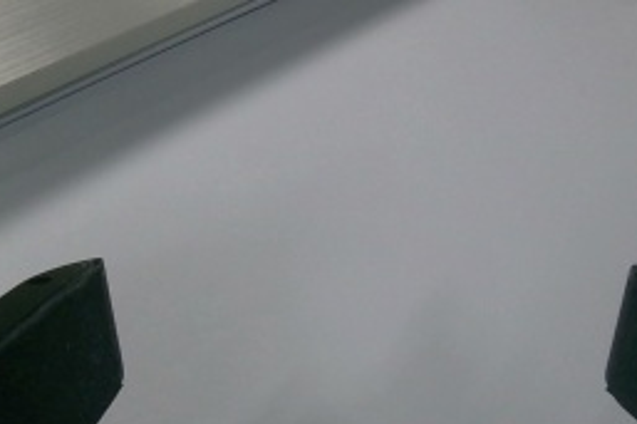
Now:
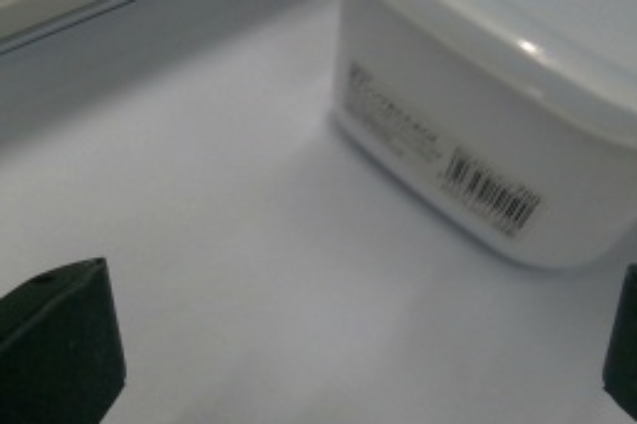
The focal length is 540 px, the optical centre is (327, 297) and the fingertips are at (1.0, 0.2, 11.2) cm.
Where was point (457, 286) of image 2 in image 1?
[476, 296]
